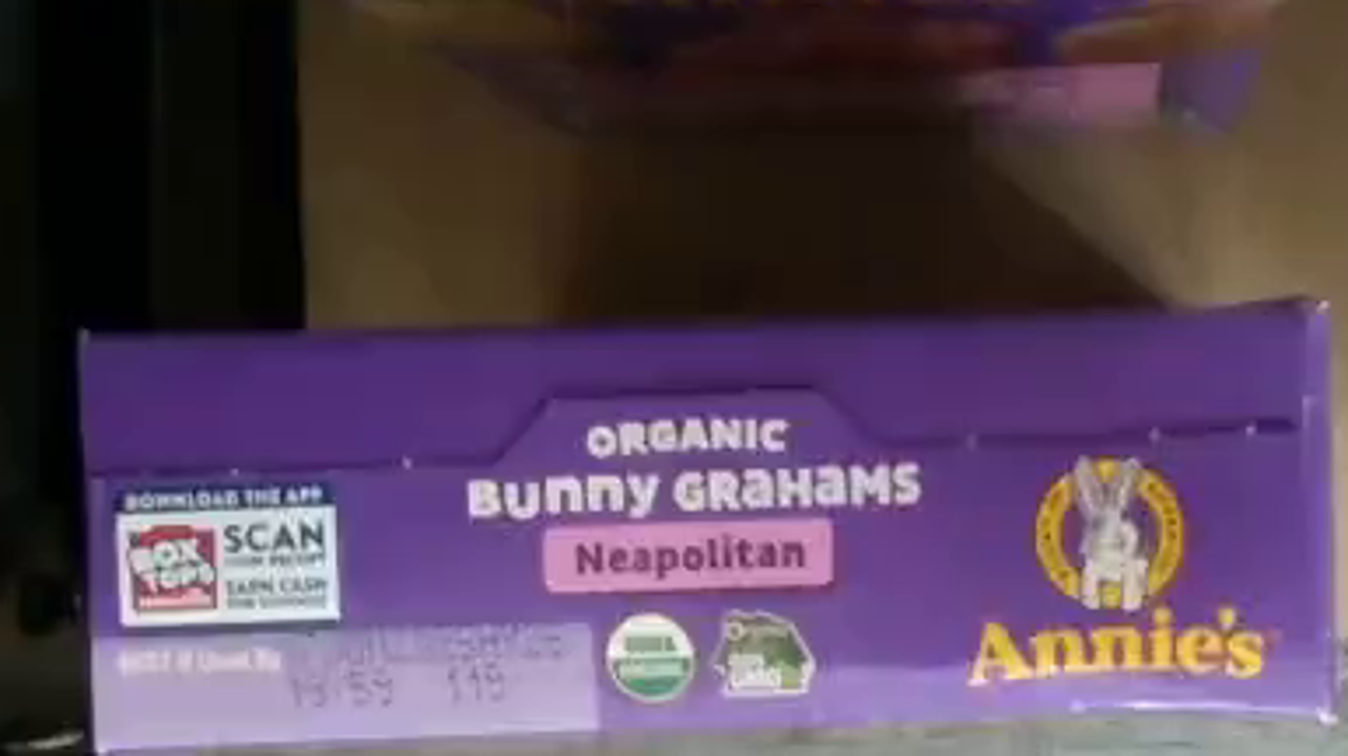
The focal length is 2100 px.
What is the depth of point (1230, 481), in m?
0.221
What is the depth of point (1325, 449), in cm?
22.2
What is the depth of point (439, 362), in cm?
23.0
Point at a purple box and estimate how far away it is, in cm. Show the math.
Position in the image: (824, 526)
Edge pixels: (92, 545), (1327, 510)
Size in pixels = √((1327 - 92)² + (545 - 510)²) = 1235 px
Real size ≈ 13.4 cm
Distance from the camera = focal length · real size / size in pixels = 2100 · 13.4 / 1235 = 22.8 cm
